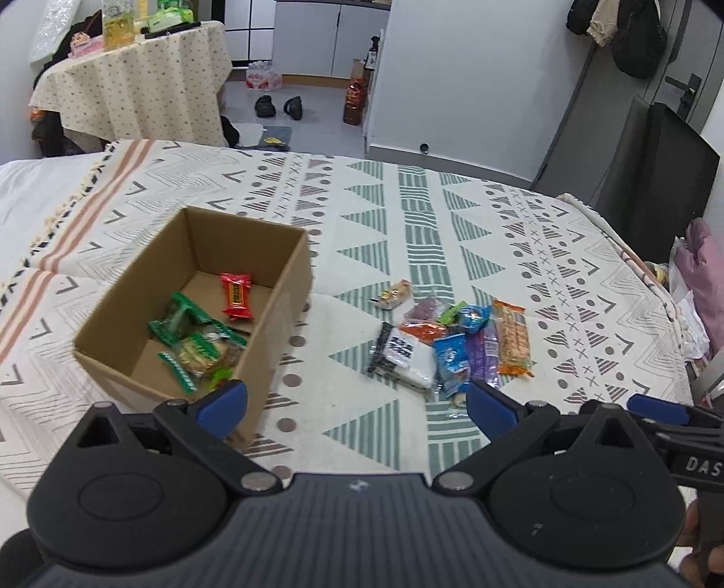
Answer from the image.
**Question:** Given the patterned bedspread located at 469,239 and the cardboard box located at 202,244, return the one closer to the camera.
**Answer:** cardboard box

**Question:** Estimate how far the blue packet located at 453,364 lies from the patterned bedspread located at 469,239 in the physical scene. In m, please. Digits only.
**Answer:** 0.264

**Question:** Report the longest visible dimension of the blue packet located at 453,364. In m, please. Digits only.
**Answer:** 0.057

